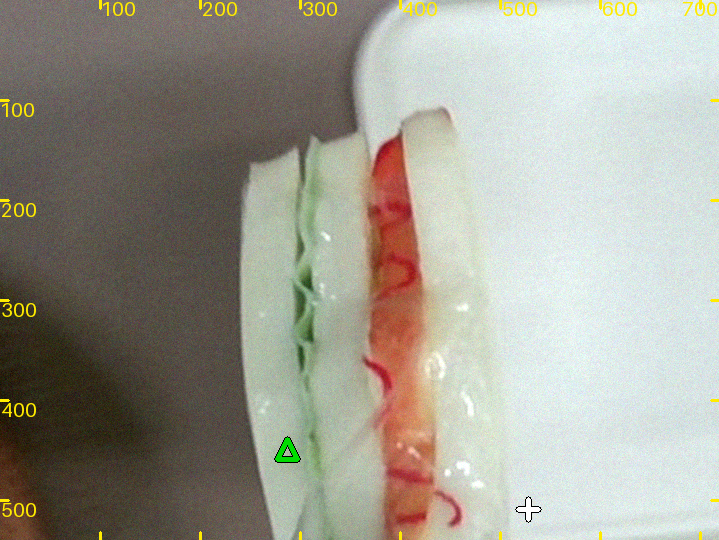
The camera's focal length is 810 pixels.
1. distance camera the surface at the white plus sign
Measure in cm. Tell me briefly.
37.6 centimetres, roughly.
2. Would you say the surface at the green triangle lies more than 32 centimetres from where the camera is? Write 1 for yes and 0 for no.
0
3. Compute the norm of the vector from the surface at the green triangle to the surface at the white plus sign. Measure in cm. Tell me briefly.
approx 27.4 centimetres
